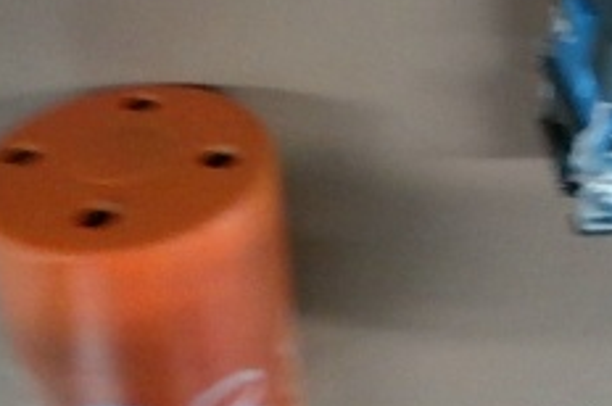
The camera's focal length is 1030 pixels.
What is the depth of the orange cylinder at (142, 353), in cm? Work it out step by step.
Real size ≈ 4.0 cm
Edges: (34, 383), (292, 313)
Apparent size = √((292 − 34)² + (383 − 313)²) = 267 px
Depth = focal length × real size ÷ apparent size = 1030 × 4.0 ÷ 267 = 15.4 cm
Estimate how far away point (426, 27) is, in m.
0.165
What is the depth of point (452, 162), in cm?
17.8
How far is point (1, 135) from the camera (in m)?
0.172
